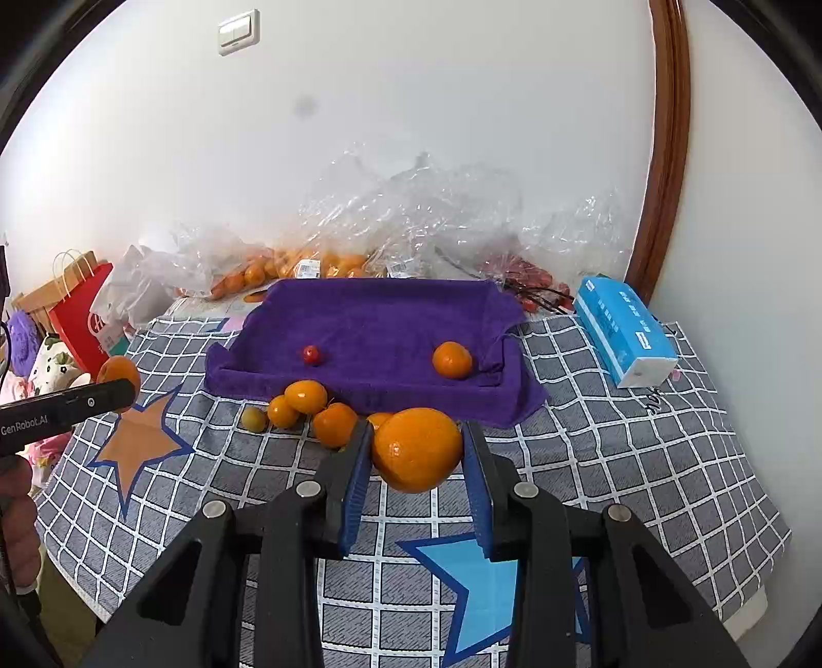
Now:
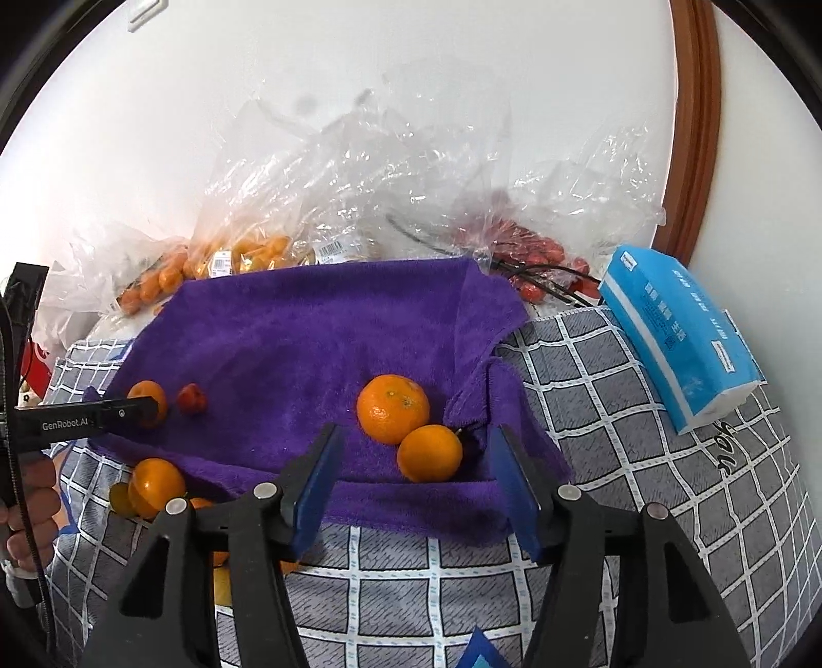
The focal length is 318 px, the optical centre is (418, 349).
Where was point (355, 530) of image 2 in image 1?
hidden
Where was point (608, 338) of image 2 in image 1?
[574, 333]
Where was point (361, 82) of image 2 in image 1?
[421, 148]
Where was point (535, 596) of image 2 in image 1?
[530, 453]
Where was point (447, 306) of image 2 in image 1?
[477, 310]
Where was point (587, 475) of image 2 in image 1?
[558, 402]
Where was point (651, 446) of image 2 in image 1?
[597, 390]
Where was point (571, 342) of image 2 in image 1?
[551, 334]
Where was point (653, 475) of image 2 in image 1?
[598, 404]
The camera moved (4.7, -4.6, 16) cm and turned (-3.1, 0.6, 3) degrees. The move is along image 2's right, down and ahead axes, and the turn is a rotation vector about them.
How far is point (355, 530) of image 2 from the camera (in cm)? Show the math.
Same point in image 1: hidden, so can't triangulate
Depth by eye ≈ 14.9 cm
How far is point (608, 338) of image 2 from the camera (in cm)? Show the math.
Same point in image 1: (574, 333)
Lens distortion: too large to triangulate
Depth by eye ≈ 22.4 cm
